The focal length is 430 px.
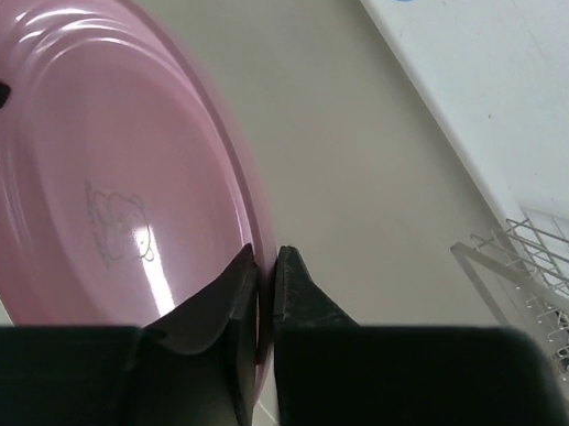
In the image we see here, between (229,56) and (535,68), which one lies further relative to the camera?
(229,56)

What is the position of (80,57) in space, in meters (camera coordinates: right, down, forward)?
(-0.084, -0.064, 0.177)

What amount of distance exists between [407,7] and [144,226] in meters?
0.479

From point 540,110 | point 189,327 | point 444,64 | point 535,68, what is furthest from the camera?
point 444,64

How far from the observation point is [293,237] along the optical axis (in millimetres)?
737

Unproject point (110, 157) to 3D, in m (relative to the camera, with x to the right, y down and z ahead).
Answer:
(-0.076, -0.024, 0.189)

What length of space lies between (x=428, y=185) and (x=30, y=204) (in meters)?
0.634

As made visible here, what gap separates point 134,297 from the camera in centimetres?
20.7

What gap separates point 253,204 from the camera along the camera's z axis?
0.117 metres

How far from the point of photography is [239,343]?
8.3 cm

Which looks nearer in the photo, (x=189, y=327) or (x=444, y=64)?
(x=189, y=327)

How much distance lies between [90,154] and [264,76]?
524 mm

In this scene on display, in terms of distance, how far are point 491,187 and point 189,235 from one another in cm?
60.7

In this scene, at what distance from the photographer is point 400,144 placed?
0.717 m

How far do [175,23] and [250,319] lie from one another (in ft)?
2.156

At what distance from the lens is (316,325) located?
3.13 inches

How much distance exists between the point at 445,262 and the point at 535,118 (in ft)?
1.228

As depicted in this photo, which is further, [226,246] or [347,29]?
[347,29]

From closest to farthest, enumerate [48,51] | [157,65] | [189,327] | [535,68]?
1. [189,327]
2. [157,65]
3. [48,51]
4. [535,68]

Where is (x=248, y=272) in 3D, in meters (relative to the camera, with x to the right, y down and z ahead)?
(-0.009, 0.015, 0.113)

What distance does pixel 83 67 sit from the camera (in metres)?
0.179

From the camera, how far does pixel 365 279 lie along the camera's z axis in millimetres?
760

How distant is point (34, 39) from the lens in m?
0.181
